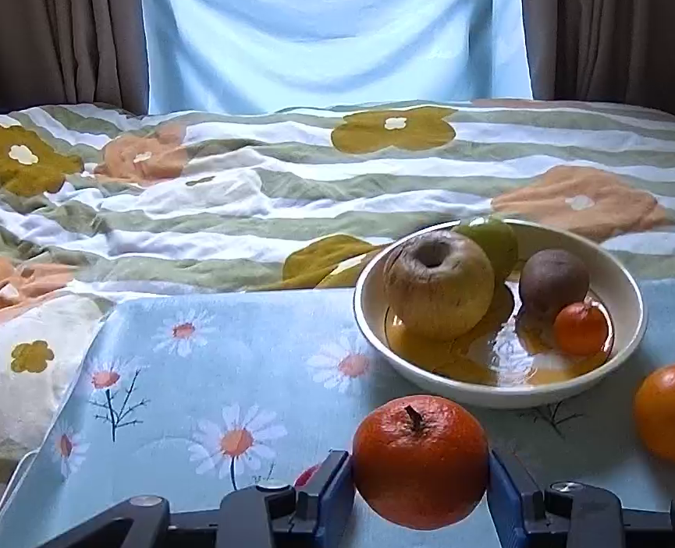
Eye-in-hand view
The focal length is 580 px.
At what distance from the camera does the spot at pixel (x=44, y=59) appear? [centimetres] Format: JSON

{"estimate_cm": 147.1}

At what distance from the camera does the spot at pixel (x=641, y=41) appear? [centimetres] Format: JSON

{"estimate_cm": 133.5}

At what distance from the camera does the spot at pixel (x=341, y=76) appear? [centimetres] Format: JSON

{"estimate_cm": 164.7}

At what distance from the camera does the spot at pixel (x=367, y=244) appear? [centimetres] Format: JSON

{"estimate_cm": 88.2}

At what distance from the camera does the spot at pixel (x=216, y=206) appear? [centimetres] Format: JSON

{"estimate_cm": 106.0}

At what distance from the camera does the spot at pixel (x=652, y=130) appear? [centimetres] Format: JSON

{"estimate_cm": 117.9}

